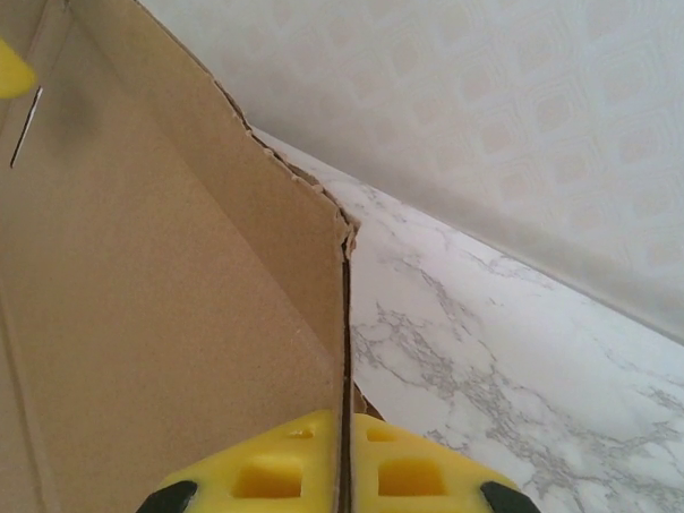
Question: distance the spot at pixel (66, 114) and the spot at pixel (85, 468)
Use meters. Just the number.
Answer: 0.184

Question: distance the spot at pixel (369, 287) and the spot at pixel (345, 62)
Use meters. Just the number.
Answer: 0.208

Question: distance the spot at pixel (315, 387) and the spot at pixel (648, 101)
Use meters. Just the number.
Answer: 0.316

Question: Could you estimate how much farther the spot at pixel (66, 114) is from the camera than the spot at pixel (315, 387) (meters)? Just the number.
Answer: 0.114

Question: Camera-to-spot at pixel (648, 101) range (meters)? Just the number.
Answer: 0.307

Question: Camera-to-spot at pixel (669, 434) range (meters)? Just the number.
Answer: 0.298

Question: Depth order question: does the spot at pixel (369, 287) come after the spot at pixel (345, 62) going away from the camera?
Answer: No.

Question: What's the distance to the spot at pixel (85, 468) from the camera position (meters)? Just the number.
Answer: 0.204

